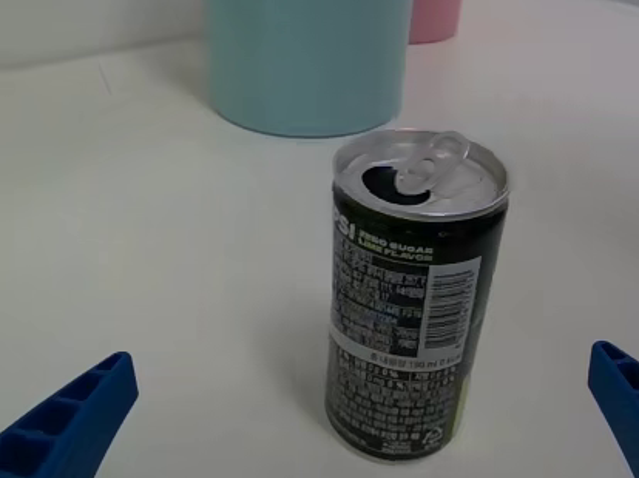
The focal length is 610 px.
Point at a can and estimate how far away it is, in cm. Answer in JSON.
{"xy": [411, 295], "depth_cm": 17.1}
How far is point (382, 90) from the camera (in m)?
0.43
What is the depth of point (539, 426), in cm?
22.4
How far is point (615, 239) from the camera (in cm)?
33.3
